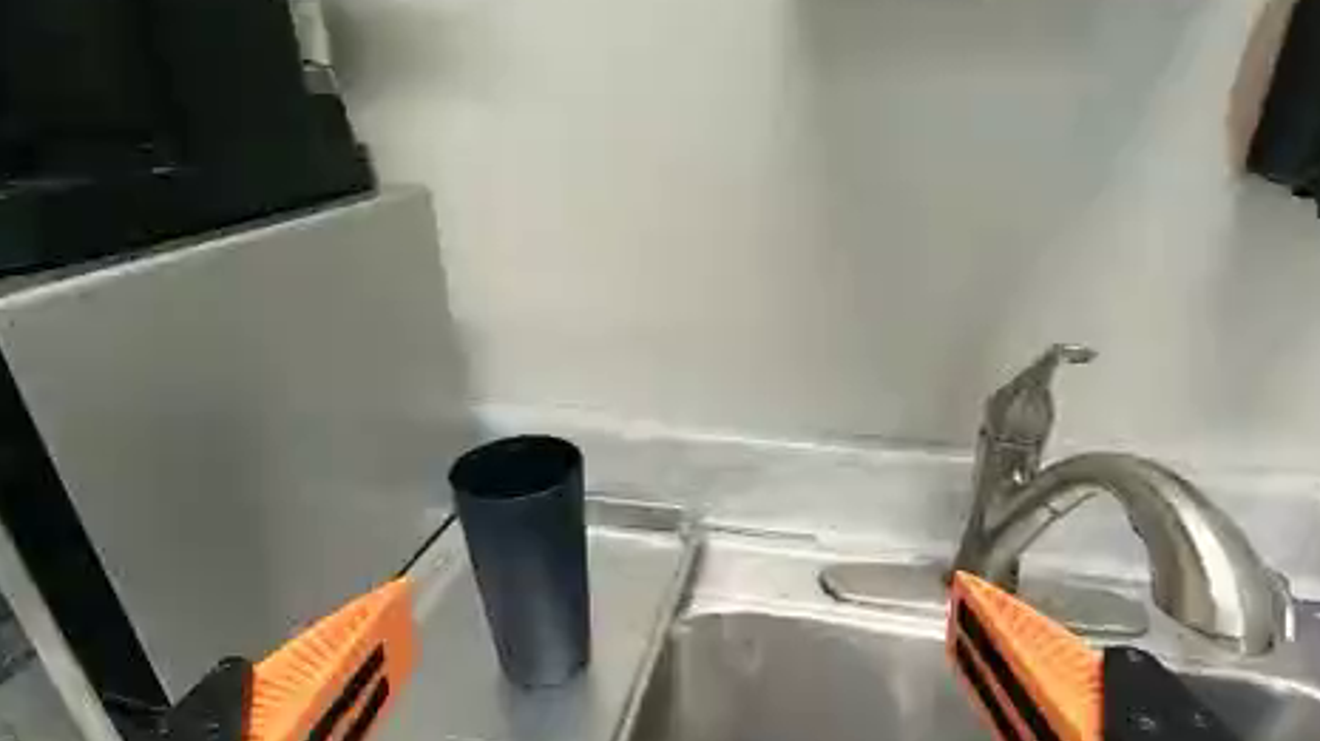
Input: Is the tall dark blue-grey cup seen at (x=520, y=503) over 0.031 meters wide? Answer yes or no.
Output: Yes.
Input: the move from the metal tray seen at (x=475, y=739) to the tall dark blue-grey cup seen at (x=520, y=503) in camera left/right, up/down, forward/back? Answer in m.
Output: Right 0.038 meters; up 0.160 meters; back 0.036 meters.
